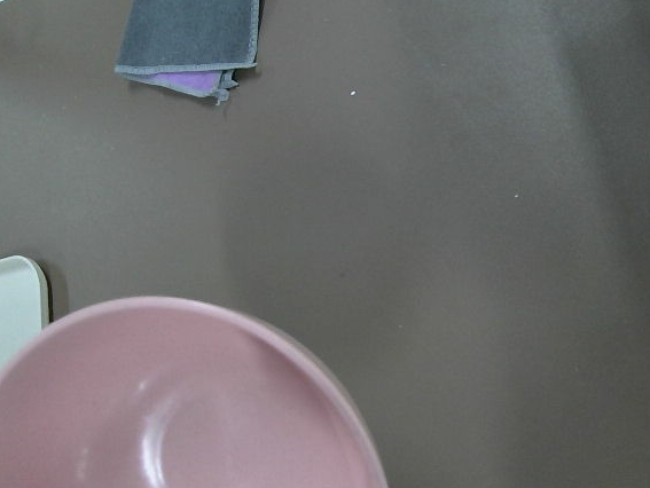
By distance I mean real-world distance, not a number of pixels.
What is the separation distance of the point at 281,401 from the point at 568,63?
0.241 metres

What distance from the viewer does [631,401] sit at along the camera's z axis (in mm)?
267

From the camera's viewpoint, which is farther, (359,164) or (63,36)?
(63,36)

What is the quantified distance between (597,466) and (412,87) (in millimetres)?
241

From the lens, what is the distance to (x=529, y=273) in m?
0.295

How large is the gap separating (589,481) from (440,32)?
272mm

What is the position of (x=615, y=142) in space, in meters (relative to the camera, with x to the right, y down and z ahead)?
(0.156, -0.055, 0.279)

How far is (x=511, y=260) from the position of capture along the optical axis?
0.300m

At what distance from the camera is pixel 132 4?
0.461m

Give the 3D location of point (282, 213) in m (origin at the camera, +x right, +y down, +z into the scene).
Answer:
(-0.030, -0.021, 0.374)

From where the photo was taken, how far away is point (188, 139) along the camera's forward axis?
42.0cm

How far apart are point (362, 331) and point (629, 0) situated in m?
0.243

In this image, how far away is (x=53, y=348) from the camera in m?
0.188

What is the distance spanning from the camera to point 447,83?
0.326 meters

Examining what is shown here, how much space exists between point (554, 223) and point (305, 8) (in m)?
0.229

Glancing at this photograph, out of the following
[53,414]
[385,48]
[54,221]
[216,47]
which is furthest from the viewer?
[54,221]

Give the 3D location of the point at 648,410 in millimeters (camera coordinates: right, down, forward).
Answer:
(163, 84, 263)

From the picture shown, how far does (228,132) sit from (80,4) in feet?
0.733

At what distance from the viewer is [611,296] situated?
0.275 meters

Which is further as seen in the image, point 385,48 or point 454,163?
point 385,48

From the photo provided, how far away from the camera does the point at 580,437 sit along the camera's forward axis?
276 mm

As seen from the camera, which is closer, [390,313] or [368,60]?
[390,313]

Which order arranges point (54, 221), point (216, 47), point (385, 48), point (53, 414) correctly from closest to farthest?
point (53, 414) < point (385, 48) < point (216, 47) < point (54, 221)
